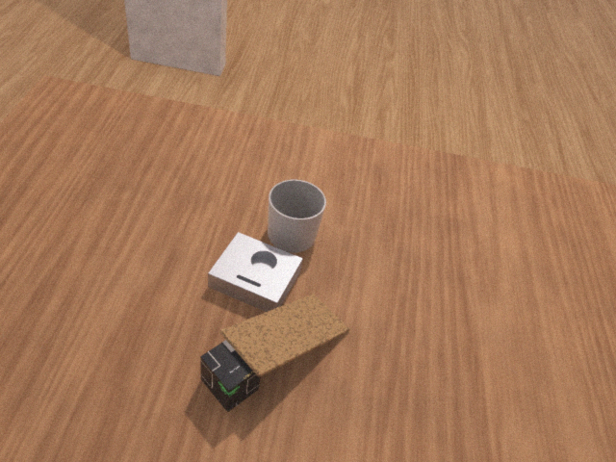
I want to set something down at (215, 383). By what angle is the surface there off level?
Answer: 90°.
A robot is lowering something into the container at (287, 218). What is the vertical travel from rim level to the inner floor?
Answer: 60 mm.
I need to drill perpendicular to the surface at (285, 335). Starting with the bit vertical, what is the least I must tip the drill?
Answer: 20°.
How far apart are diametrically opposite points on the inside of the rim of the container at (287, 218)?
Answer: 70 mm.
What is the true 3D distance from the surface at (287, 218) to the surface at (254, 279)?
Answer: 86 mm.
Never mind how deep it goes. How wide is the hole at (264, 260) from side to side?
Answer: 33 mm.
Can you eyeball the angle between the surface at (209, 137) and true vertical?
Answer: 90°.
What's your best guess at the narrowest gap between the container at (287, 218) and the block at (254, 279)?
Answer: 20 mm.
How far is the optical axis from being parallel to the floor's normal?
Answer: 44°.
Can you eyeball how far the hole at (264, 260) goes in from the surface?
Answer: 14 mm.
